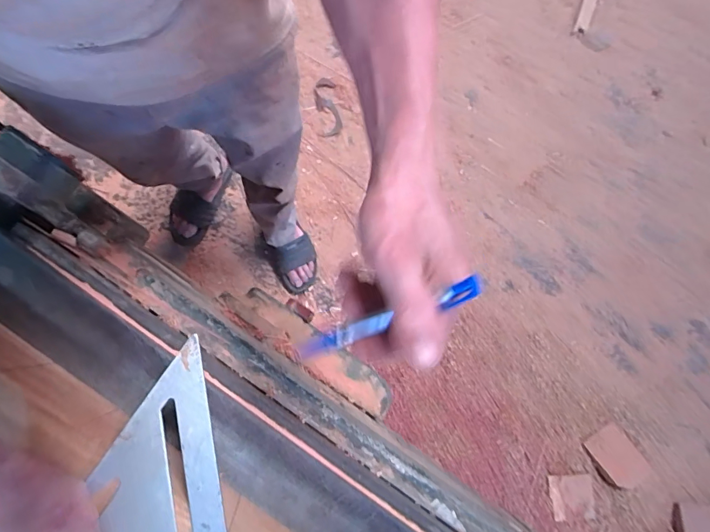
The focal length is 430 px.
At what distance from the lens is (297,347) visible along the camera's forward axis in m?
0.594

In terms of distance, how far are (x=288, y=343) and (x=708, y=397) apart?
1.265 meters

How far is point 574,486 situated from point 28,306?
1283mm

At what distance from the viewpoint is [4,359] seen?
1.082ft

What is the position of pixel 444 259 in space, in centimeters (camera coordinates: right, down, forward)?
(5.0, -0.4, 25.0)

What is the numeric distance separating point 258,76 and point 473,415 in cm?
96.5

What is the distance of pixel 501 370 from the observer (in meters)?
1.199

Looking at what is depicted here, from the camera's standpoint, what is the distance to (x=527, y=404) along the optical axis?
118.9 centimetres

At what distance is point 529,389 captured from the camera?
3.933 ft

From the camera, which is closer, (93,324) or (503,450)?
(93,324)

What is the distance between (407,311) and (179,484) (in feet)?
0.754

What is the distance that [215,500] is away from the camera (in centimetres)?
31.7

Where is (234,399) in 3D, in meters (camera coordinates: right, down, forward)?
(-0.119, 0.130, 0.413)

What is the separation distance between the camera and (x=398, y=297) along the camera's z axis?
24.1 cm

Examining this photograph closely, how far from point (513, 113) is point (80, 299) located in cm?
127.3

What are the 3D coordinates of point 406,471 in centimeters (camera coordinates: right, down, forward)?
(5.3, 21.7, 45.9)

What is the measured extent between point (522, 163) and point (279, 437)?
1.136 m

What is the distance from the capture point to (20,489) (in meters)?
0.258

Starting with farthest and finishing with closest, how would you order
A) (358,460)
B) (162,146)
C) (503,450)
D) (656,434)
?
(656,434)
(503,450)
(162,146)
(358,460)

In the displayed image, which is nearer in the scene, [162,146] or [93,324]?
[93,324]

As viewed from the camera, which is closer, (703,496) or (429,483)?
(429,483)

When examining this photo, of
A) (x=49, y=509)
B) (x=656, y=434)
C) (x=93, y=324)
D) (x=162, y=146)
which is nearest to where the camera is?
(x=49, y=509)

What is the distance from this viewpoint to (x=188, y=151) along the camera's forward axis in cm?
87.5
